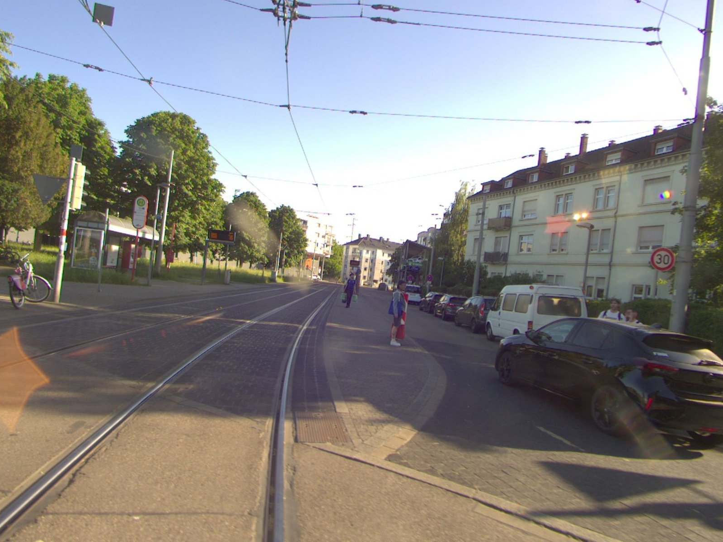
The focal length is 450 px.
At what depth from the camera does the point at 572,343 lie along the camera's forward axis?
22.3 feet

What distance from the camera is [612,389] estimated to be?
605 cm

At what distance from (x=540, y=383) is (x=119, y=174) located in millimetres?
38341

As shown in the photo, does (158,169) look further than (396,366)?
Yes

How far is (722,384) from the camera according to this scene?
5297mm

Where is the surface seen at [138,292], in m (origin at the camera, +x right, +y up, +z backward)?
(-8.15, -0.78, -16.08)

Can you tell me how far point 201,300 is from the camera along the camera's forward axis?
1827 centimetres

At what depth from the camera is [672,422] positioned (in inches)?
206

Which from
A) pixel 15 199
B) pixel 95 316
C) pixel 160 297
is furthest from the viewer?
pixel 15 199

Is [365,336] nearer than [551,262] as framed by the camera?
Yes

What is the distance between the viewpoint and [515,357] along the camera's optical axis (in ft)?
26.6

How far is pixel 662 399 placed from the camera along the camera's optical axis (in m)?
5.28

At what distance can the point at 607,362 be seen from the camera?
5.90 meters

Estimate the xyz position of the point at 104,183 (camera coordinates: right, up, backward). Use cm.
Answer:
(-2385, 784, -4113)

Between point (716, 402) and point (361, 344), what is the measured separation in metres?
6.93

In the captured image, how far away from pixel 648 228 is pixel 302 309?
1138 inches

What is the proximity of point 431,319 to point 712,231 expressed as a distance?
1393 centimetres

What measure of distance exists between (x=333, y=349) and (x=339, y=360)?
117 centimetres

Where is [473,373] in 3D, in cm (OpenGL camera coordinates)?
(229, -203, -913)

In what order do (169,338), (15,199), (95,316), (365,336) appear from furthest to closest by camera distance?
(15,199)
(365,336)
(95,316)
(169,338)

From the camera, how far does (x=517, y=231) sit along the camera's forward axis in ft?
157

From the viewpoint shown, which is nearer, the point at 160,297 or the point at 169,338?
the point at 169,338

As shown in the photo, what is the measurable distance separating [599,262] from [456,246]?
2243 centimetres
